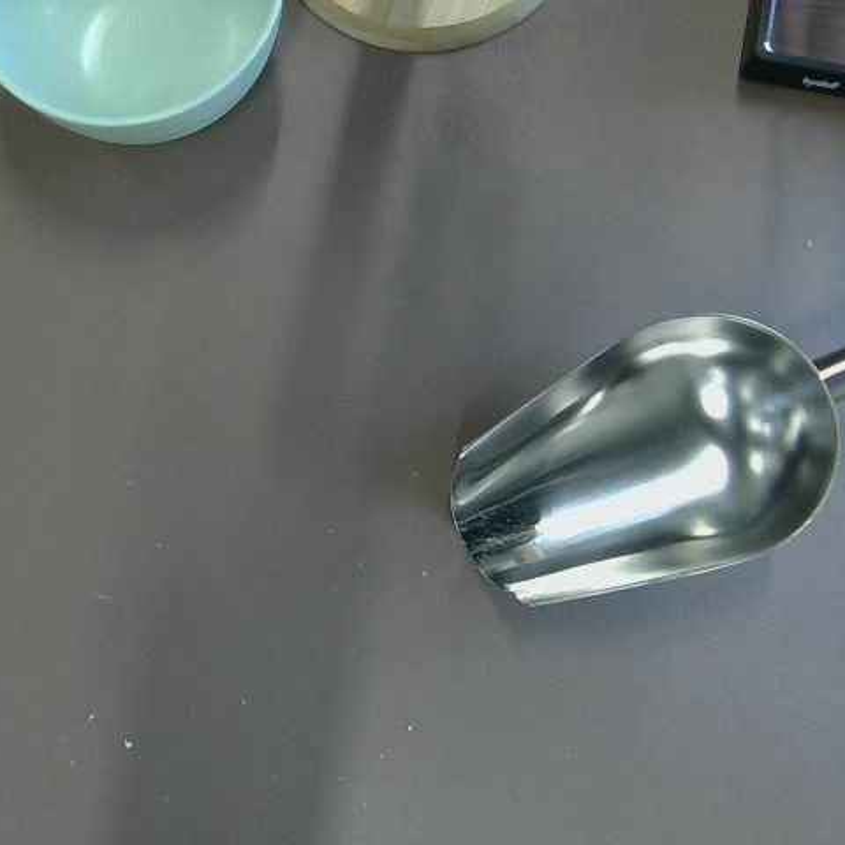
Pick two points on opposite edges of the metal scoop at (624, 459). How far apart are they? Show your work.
Physical span: about 15.4 cm
Edges: (449, 497), (836, 414)
Span in the image = sqrt((836 - 449)^2 + (497 - 414)^2) = 396 px
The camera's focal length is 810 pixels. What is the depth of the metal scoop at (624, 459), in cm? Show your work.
Depth = focal length * physical span / span in the image = 810 * 15.4 / 396 = 31.5 cm
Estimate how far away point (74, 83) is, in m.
0.376
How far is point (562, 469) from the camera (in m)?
0.331
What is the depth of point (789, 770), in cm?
33.1
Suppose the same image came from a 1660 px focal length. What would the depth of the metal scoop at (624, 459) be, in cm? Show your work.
Depth = focal length * physical span / span in the image = 1660 * 15.4 / 396 = 64.6 cm
